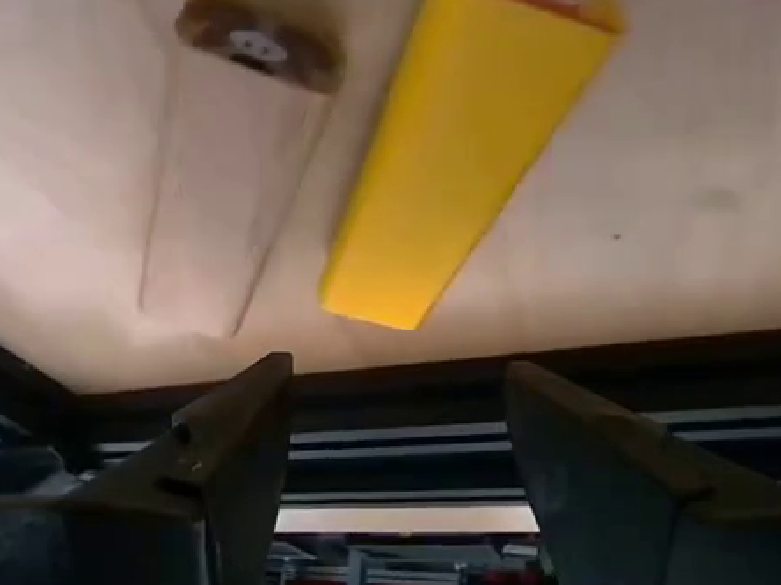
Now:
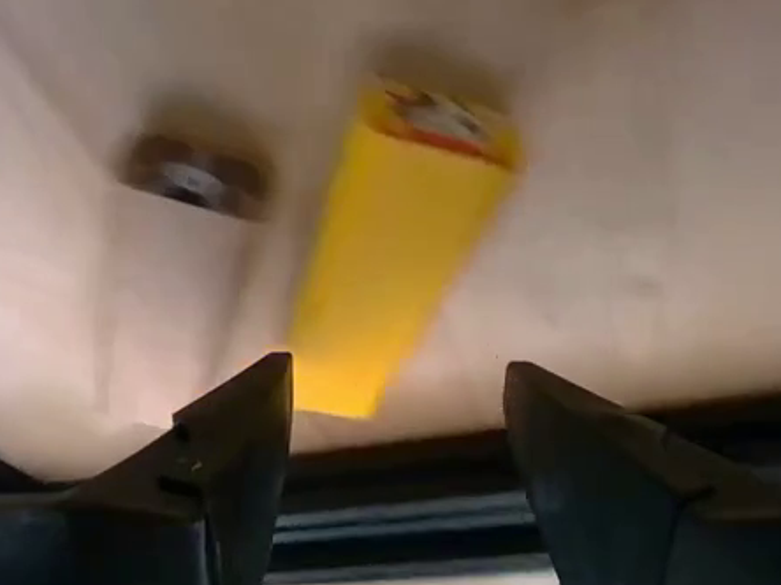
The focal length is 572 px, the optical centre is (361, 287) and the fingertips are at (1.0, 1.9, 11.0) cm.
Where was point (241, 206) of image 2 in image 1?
[309, 78]
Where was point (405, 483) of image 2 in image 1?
[442, 404]
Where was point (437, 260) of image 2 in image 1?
[511, 153]
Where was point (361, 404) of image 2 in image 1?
[407, 317]
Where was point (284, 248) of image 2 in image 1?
[344, 138]
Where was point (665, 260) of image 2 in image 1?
[755, 172]
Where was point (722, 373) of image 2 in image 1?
out of view
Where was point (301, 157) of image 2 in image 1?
[373, 30]
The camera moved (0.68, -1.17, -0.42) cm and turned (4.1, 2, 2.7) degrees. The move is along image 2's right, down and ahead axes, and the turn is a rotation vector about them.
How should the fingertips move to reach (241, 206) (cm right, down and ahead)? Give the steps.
In image 1: (309, 78)
Lens distortion: small
Corrected for the turn = (309, 78) rotated by (-4.1, -2, -2.7) degrees = (282, 126)
Parallax in y = 126 - 206 = -80 px
Pixels from centre = 126 - 287 = -161 px
Depth = (focal length * move down - pixels from centre * move ahead) / parallax = (572 * (-1.17) - (-161) * (-0.42)) / (-80) = (-669.24 - 67.62) / (-80) = -736.86 / (-80) = 9.2 cm
Right of the camera = (x - centre x) * depth / focal length = (241 - 361) * 9.2 / 572 = -1.9 cm
Down from the camera = (y - centre y) * depth / focal length = (206 - 287) * 9.2 / 572 = -1.3 cm
Offset = (right, down, depth) - fingertips = (-1.9, -1.3, 9.2) - (1.0, 1.9, 11.0) = (-2.9, -3.2, -1.8) cm
Would closing now pinch that exact spot? no
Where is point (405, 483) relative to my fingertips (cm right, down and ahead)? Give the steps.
In image 1: (442, 404)
Lens distortion: small
Corrected for the turn = (442, 404) rotated by (-4.1, -2, -2.7) degrees = (429, 443)
Parallax in y = 443 - 483 = -40 px
Pixels from centre = 443 - 287 = 156 px
Depth = (focal length * move down - pixels from centre * move ahead) / parallax = (572 * (-1.17) - 156 * (-0.42)) / (-40) = (-669.24 - (-65.52)) / (-40) = -603.72 / (-40) = 15.1 cm
Right of the camera = (x - centre x) * depth / focal length = (405 - 361) * 15.1 / 572 = 1.2 cm
Down from the camera = (y - centre y) * depth / focal length = (483 - 287) * 15.1 / 572 = 5.2 cm
Offset = (right, down, depth) - fingertips = (1.2, 5.2, 15.1) - (1.0, 1.9, 11.0) = (0.2, 3.3, 4.1) cm
Would closing now pinch that exact spot? no
